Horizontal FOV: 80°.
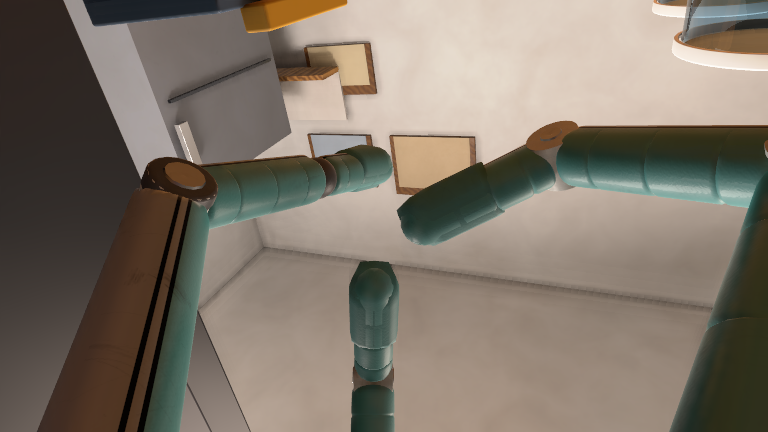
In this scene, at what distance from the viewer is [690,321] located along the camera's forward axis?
266.3 centimetres

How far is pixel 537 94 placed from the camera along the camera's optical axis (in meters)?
2.49

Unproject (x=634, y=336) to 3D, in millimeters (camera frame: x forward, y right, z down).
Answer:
(2621, 1427, 686)

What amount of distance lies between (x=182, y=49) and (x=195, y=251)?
86.78 inches

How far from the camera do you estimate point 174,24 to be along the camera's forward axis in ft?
6.36

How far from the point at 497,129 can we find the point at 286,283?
6.269 feet

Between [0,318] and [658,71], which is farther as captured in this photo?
[658,71]

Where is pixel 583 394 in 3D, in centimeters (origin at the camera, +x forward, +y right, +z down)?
(234.3, 101.6, 90.9)

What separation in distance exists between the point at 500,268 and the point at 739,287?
3.21 metres

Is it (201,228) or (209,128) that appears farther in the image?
(209,128)

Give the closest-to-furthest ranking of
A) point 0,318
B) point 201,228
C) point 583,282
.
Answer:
point 201,228 < point 0,318 < point 583,282

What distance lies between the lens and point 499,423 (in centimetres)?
226.5

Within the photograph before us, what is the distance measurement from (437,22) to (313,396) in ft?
7.09

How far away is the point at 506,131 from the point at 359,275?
2671 millimetres

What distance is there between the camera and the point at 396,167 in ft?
9.98

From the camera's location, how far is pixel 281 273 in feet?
11.85

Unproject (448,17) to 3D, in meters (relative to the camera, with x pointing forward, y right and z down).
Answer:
(2.461, 0.345, -1.062)

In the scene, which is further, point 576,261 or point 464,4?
point 576,261

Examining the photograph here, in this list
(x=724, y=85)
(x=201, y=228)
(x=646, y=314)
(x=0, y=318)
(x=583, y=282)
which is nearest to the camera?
(x=201, y=228)

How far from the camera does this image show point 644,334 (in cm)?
262.4

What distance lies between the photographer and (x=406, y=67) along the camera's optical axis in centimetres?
269.0

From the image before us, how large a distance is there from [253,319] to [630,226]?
247.3cm

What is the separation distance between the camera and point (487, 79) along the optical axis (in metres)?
2.55
